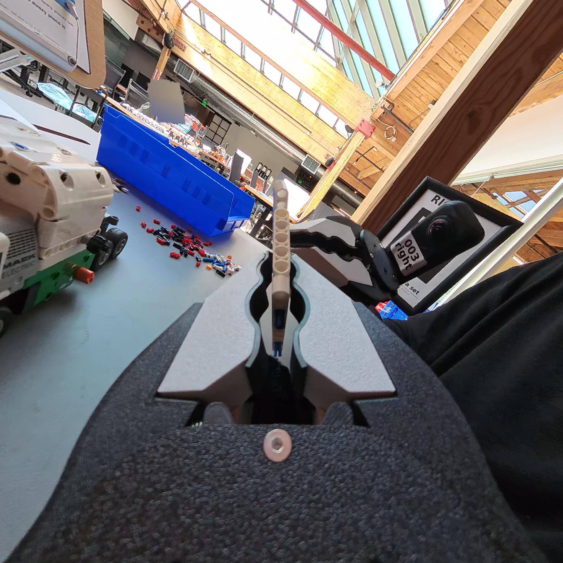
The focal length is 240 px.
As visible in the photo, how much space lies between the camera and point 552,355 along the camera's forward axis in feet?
0.700

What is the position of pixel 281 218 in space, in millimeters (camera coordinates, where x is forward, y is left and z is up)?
(115, 0, 31)

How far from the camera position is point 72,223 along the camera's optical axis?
0.136m

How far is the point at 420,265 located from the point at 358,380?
21.1cm

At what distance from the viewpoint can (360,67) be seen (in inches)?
178.18

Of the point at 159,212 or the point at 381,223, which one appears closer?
the point at 159,212

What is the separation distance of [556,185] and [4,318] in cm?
289.1

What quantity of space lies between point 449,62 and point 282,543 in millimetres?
4693

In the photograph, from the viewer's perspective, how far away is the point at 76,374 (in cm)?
14.0

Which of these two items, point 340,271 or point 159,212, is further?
point 159,212

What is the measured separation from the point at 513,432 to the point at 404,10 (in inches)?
224.27

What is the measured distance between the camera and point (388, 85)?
157.02 inches

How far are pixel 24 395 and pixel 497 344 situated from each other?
38.7 cm

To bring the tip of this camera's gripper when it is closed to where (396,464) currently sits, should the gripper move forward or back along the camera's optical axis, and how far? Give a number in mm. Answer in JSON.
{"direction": "back", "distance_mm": 106}

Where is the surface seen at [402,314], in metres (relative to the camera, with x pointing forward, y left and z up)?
(1.294, -0.664, -0.181)

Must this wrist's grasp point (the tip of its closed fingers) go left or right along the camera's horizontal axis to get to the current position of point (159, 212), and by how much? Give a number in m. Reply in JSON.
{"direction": "left", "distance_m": 0.227}

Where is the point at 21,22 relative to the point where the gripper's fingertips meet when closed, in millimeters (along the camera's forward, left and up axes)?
(162, 346, 331)

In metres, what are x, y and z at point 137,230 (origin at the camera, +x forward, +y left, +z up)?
(0.332, 0.202, 0.071)

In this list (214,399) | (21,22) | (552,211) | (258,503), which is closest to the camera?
(258,503)

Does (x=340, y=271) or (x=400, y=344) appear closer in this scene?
(x=400, y=344)

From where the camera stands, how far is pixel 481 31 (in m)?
2.527

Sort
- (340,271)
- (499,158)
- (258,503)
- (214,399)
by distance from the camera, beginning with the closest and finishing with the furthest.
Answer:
(258,503) < (214,399) < (340,271) < (499,158)

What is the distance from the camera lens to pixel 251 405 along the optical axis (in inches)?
6.90

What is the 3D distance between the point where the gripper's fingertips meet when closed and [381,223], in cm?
78.4

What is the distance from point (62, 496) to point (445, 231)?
26.7 cm

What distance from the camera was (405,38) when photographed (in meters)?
3.839

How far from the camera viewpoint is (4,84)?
10.123ft
